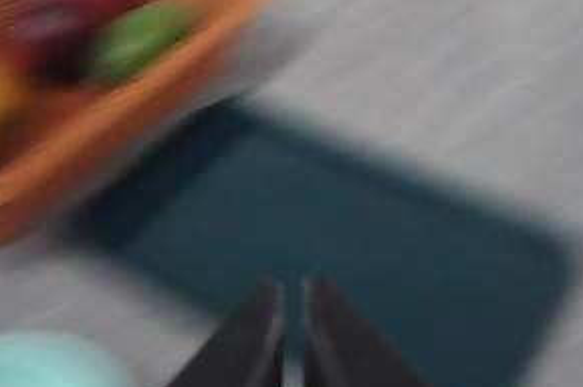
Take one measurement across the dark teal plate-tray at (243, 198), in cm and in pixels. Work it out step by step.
Actual size ≈ 26.3 cm
Edge pixels: (129, 172), (541, 338)
Size in pixels = √((541 - 129)² + (338 - 172)²) = 444 px
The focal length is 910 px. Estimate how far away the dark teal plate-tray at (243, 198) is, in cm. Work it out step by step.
Depth = focal length · actual size / size in pixels = 910 · 26.3 / 444 = 53.9 cm
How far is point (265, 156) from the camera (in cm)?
58.8
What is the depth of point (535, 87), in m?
0.660
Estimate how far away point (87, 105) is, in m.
0.615
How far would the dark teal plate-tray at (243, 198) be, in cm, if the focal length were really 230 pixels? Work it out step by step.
Depth = focal length · actual size / size in pixels = 230 · 26.3 / 444 = 13.6 cm
